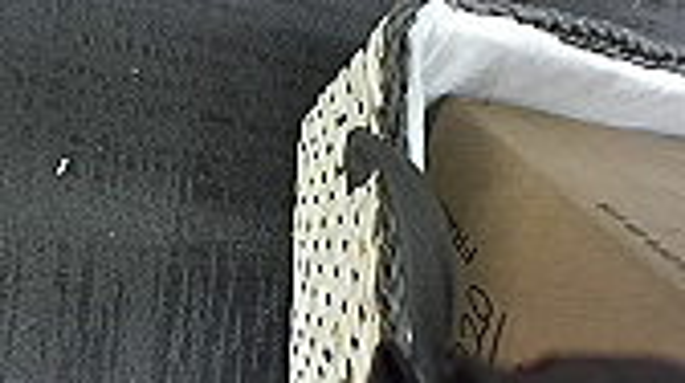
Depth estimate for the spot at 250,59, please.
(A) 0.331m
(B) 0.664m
(A)
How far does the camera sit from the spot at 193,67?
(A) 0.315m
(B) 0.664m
(A)
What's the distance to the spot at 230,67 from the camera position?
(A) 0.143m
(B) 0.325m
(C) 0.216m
(B)
